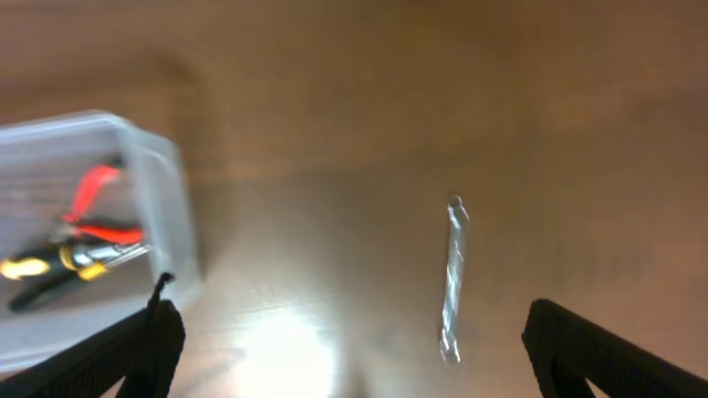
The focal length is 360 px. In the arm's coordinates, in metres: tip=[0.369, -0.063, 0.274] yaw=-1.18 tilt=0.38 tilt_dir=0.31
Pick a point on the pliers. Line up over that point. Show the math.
Pliers: at (72, 228)
Going straight down, the gripper lands at: (343, 217)
Offset right in the image ≈ -0.285 m
Offset up in the image ≈ -0.012 m
Image right, in the arm's axes = (cos(yaw), sin(yaw)) = (cos(-1.18), sin(-1.18)) = (0.381, -0.925)
Image up, in the arm's axes = (-sin(yaw), cos(yaw)) = (0.925, 0.381)
Move = offset right × image right + offset up × image up = -0.285 × (0.381, -0.925) + (-0.012) × (0.925, 0.381) = (-0.120, 0.259) m
New position = tip + move = (0.369, -0.063) + (-0.120, 0.259) = (0.249, 0.196) m
Length of the move = √((-0.120)² + 0.259²) = 0.285 m
Lined up already (within 0.02 m)? 0.285 ≥ 0.02, so no
